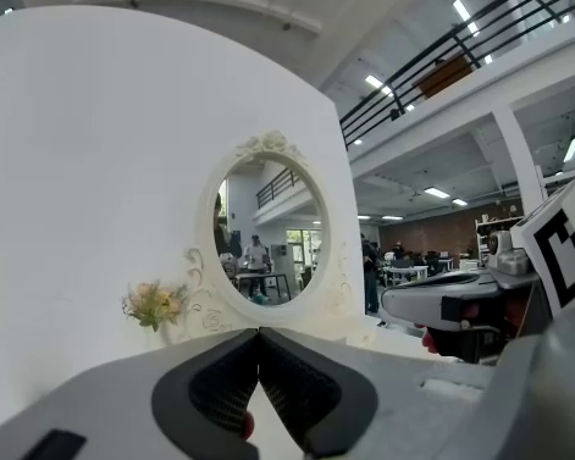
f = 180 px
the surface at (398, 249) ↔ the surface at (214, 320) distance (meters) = 6.18
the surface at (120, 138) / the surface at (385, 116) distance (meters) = 3.92
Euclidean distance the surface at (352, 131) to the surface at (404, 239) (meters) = 4.55
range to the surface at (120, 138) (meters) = 0.42
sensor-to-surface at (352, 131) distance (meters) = 3.07
